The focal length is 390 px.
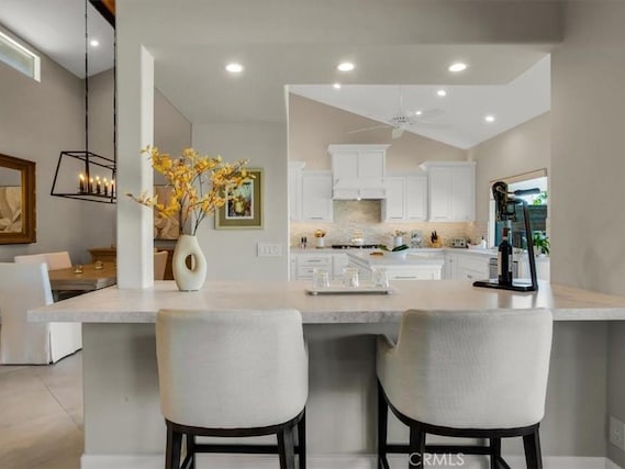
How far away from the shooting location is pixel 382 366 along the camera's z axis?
1.55 meters

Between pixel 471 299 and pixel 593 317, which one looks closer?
pixel 593 317

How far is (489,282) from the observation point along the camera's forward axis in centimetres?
202

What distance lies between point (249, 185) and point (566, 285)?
257 cm

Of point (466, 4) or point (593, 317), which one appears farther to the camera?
point (466, 4)

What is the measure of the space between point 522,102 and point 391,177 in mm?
2521

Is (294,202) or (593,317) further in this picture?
(294,202)

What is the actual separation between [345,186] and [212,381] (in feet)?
19.1

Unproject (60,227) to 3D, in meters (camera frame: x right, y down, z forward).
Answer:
(-3.88, -0.10, 5.98)

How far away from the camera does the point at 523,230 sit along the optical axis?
1960 millimetres

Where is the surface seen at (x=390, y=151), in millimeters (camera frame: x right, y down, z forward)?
(1464, -1567, 7271)

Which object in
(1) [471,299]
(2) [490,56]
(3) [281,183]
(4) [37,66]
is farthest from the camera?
(4) [37,66]

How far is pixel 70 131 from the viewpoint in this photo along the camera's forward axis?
246 inches

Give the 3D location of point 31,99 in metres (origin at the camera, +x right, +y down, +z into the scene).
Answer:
(-3.90, -1.87, 5.37)

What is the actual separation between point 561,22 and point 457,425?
1.99 metres

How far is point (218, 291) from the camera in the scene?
193cm

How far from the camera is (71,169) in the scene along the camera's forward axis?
20.6 feet

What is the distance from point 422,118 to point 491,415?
4212mm

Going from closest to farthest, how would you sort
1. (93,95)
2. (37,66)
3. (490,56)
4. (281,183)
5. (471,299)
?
1. (471,299)
2. (490,56)
3. (281,183)
4. (37,66)
5. (93,95)

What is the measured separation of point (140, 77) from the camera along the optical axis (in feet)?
6.58

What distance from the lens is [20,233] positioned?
5.13 metres

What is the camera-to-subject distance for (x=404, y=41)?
6.44ft

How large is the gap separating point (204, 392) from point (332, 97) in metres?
6.37
